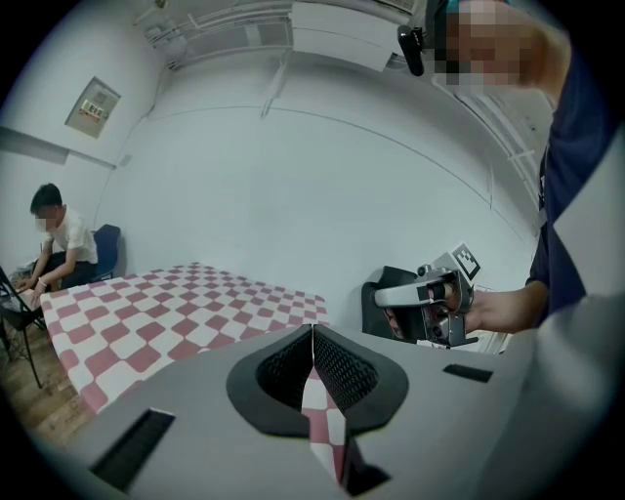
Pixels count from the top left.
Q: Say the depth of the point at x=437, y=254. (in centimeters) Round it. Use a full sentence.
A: Looking through the camera, the point at x=437, y=254 is about 105 centimeters away.
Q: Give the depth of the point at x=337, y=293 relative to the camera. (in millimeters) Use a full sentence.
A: The point at x=337, y=293 has a depth from the camera of 1033 millimeters.
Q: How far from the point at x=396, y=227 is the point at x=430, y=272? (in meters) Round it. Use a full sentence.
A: A string stretched from the point at x=430, y=272 to the point at x=396, y=227 would measure 0.94 meters.
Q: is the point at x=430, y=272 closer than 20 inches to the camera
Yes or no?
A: Yes
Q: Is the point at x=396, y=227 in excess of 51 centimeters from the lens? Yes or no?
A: Yes
